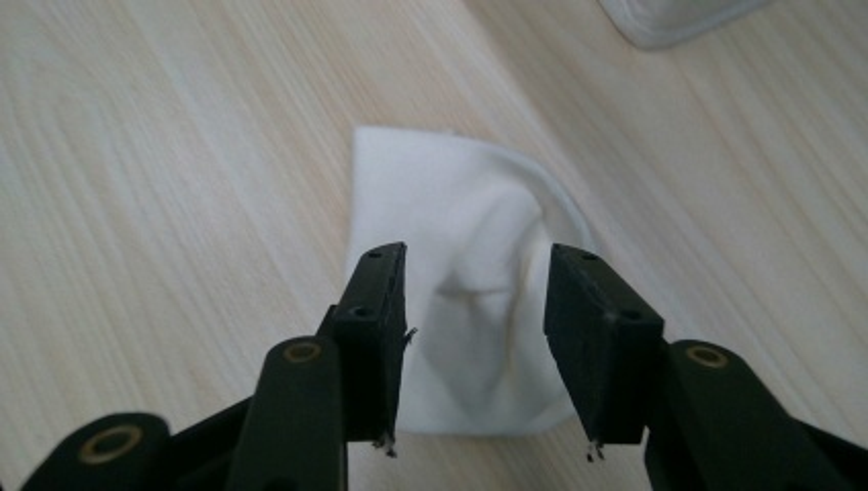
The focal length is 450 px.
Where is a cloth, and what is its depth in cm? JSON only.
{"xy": [453, 197], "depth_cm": 13.6}
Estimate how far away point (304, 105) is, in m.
0.146
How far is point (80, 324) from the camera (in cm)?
14.1
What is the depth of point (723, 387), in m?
0.060
